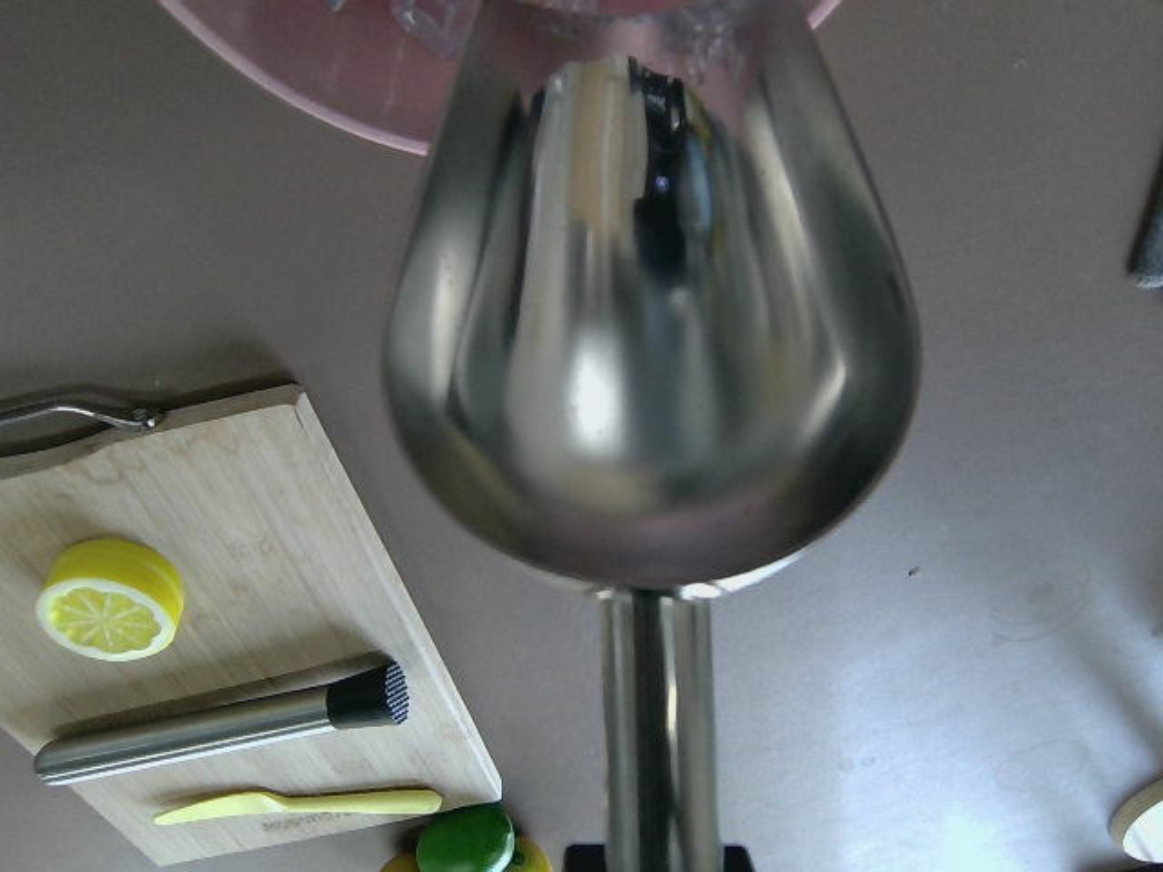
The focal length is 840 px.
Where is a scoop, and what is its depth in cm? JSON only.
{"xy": [651, 364], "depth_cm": 12.2}
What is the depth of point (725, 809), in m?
0.608
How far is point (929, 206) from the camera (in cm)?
34.0
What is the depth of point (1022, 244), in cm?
35.4
